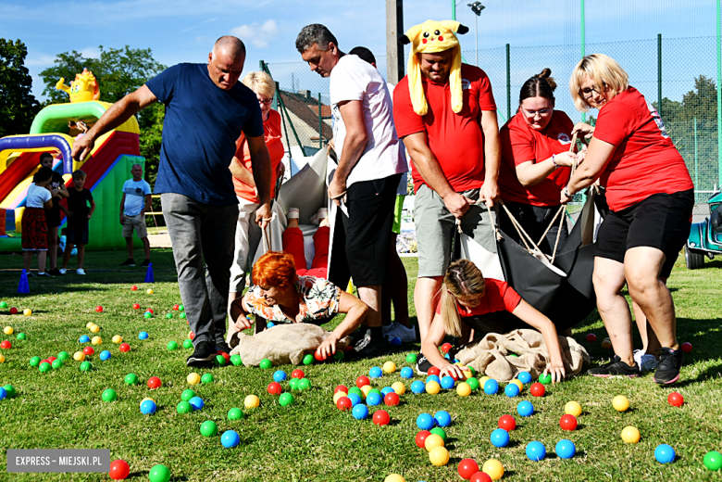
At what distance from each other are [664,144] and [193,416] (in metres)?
3.00

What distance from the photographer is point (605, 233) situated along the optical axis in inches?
149

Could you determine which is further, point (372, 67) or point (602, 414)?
point (372, 67)

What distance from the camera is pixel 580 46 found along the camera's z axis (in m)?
14.4

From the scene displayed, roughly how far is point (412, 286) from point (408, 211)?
9816mm

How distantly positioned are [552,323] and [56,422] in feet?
9.25

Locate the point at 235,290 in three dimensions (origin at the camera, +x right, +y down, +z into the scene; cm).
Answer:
(-105, 42, 520)

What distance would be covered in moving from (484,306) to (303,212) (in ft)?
9.65

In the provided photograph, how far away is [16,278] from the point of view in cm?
980

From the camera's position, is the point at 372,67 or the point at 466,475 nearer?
the point at 466,475

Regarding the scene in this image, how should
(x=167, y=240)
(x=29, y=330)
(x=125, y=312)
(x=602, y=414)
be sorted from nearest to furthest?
(x=602, y=414) → (x=29, y=330) → (x=125, y=312) → (x=167, y=240)

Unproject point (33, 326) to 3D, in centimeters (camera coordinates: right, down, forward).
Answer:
(-302, 79, 572)

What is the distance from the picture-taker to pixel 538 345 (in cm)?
409

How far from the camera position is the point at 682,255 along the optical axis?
38.8 ft

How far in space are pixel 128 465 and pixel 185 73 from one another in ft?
8.76

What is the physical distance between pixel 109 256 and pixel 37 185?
5038 millimetres

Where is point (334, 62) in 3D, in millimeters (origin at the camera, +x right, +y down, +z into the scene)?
(-197, -1329, 4621)

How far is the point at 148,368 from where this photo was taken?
4.22 meters

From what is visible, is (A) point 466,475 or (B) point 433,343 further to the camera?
(B) point 433,343

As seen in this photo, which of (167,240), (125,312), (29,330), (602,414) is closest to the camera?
(602,414)

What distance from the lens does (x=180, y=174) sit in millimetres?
4137

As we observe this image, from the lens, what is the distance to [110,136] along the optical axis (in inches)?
704

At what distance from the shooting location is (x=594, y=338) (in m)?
4.93
